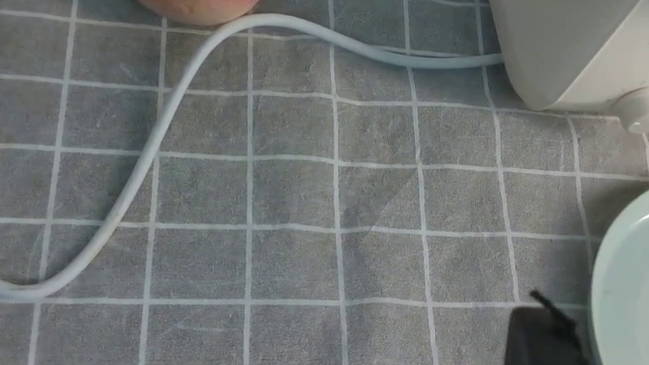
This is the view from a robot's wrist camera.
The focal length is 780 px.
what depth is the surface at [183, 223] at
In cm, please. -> About 38.9 cm.
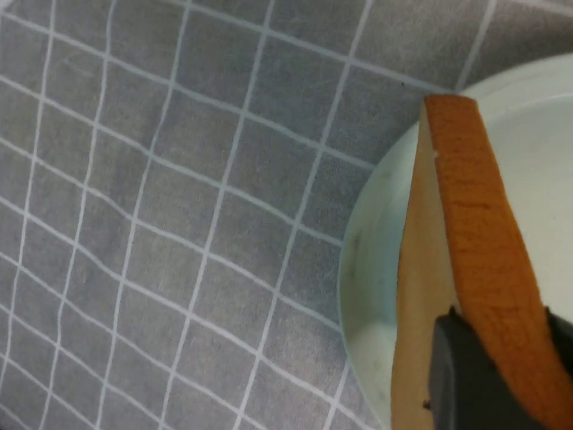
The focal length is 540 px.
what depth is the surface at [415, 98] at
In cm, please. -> About 23.0 cm.
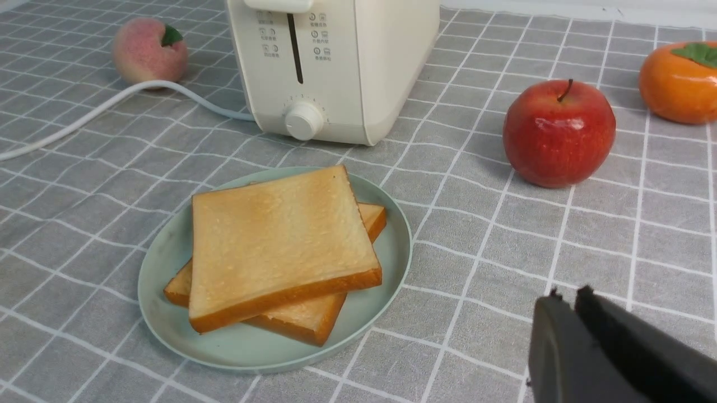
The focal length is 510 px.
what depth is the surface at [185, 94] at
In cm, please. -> About 57.2 cm.
